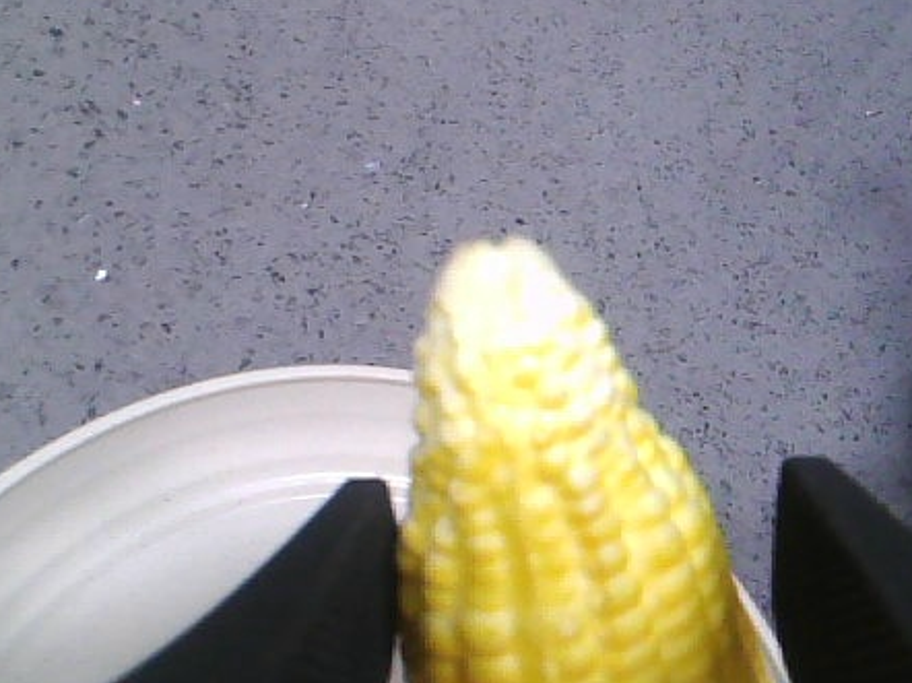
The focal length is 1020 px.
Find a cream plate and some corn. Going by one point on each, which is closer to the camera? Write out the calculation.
Cream plate: pixel (172, 496), depth ≈ 21.3 cm
Corn: pixel (589, 681), depth ≈ 10.8 cm
Compare the depths: 10.8 < 21.3
Closer to the camera: corn
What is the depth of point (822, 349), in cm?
34.1
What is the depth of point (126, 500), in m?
0.208
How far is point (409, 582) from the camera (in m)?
0.116
